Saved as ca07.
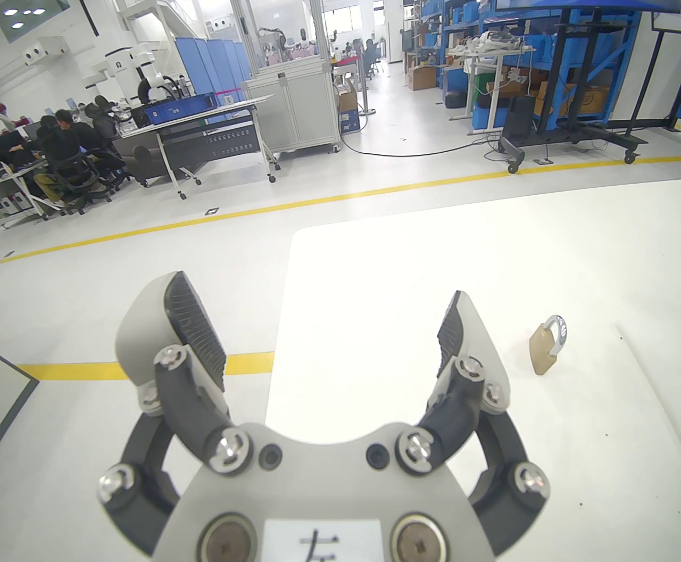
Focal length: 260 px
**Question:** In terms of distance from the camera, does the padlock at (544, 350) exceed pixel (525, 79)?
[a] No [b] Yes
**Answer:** a

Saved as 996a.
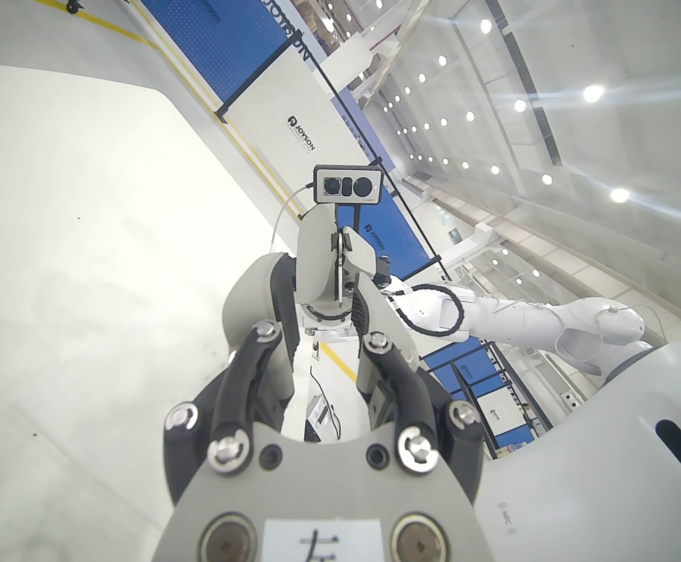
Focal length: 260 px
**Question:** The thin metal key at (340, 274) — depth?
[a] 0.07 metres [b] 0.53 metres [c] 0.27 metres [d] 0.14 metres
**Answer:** d

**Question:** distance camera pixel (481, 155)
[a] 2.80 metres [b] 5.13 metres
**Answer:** b

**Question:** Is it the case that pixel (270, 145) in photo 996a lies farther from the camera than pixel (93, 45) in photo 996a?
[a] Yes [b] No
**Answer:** a

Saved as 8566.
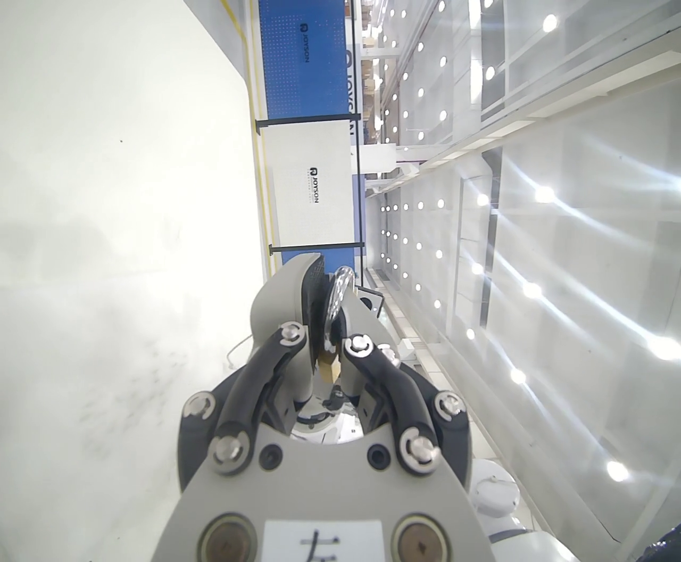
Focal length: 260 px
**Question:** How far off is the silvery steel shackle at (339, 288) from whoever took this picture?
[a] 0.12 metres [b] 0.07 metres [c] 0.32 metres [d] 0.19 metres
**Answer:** a

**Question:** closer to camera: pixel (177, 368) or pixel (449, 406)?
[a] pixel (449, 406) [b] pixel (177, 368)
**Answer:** a

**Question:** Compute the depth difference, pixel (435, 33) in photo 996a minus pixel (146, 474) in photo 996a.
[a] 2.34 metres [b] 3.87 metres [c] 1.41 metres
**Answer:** b

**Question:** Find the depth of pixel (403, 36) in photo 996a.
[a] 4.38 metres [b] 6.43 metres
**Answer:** a

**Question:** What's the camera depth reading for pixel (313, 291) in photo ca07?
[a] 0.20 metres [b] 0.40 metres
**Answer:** b

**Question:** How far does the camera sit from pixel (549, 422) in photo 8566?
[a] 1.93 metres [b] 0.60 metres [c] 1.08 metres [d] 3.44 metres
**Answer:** d

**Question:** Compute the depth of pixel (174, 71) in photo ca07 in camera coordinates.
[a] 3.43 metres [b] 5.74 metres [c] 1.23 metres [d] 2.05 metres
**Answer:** a

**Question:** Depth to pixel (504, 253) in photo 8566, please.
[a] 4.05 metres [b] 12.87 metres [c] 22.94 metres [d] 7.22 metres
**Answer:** a

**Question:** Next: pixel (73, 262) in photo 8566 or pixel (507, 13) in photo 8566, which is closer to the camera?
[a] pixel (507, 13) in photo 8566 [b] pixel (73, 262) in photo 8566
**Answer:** b

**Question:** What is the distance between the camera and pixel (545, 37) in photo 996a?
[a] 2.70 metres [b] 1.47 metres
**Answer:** a

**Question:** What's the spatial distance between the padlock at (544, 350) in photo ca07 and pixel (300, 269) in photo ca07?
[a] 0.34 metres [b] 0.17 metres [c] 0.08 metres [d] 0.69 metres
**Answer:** a

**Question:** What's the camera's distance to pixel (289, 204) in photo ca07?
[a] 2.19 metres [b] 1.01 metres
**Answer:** a

